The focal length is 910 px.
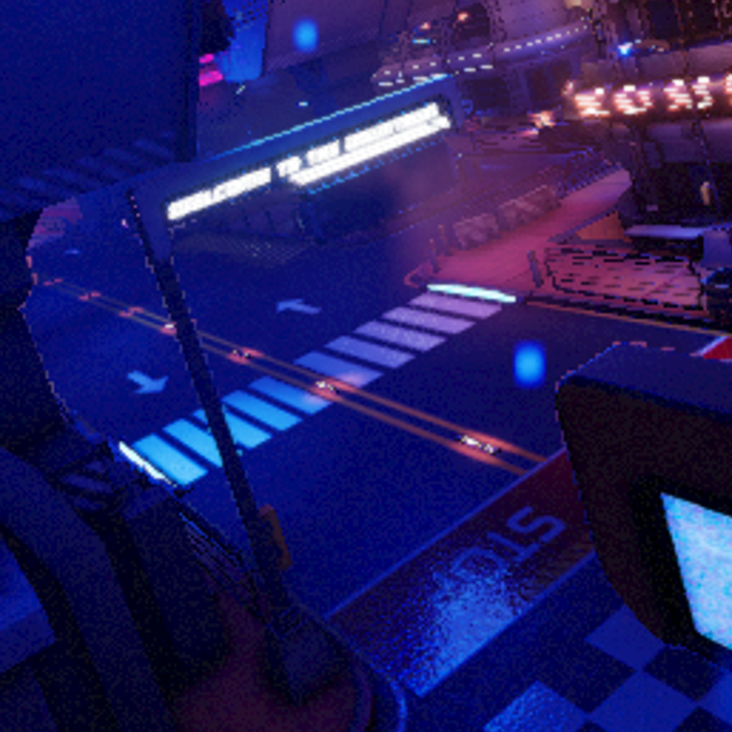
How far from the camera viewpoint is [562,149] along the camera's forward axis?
4133cm

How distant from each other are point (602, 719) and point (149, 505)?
665 centimetres

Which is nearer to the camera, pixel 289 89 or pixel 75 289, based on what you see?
pixel 75 289

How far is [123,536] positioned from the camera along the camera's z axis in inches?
548

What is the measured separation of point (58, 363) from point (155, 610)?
21360 mm

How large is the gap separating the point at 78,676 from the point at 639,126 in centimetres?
1892

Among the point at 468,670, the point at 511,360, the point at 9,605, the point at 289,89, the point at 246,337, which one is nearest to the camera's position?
the point at 9,605

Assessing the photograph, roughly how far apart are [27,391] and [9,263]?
6.37 feet

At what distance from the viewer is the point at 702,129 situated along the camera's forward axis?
21.4 m

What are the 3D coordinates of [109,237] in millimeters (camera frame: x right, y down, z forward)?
(-15737, -8292, 56346)

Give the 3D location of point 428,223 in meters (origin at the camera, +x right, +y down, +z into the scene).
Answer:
(2.57, -5.98, 36.52)

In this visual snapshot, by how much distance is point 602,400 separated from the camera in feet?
8.96

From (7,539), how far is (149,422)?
1377 cm

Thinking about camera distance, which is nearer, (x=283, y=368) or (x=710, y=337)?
(x=710, y=337)

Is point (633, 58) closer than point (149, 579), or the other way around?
point (149, 579)

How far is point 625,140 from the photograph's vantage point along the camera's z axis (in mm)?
25056

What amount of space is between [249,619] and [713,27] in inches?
685

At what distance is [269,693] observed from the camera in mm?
13910

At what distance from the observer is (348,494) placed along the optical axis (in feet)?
61.1

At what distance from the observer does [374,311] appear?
2832 cm

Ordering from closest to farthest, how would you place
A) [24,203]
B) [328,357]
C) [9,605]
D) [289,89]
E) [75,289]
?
[9,605]
[24,203]
[328,357]
[75,289]
[289,89]

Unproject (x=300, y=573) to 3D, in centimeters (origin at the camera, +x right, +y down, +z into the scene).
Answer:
(-108, 332, 1669)

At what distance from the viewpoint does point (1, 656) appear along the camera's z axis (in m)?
9.66
